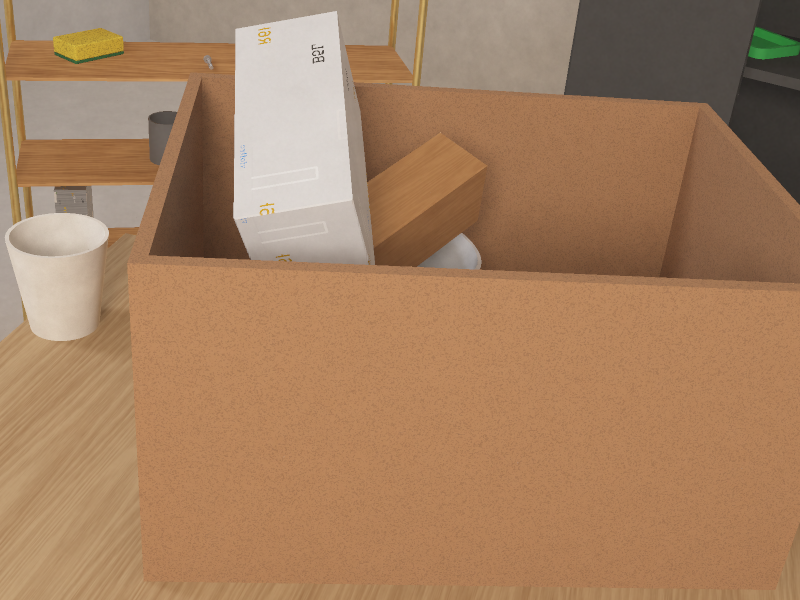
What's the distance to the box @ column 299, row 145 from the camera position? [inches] ~24.0 inches
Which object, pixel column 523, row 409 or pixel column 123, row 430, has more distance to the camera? pixel column 123, row 430
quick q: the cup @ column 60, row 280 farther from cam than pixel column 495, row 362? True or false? true
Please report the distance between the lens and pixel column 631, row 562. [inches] ~26.0 inches
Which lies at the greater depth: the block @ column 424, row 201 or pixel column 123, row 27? pixel column 123, row 27
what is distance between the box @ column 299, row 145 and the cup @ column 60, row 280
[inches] ~12.0 inches
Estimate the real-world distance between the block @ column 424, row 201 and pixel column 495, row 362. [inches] ~6.6 inches
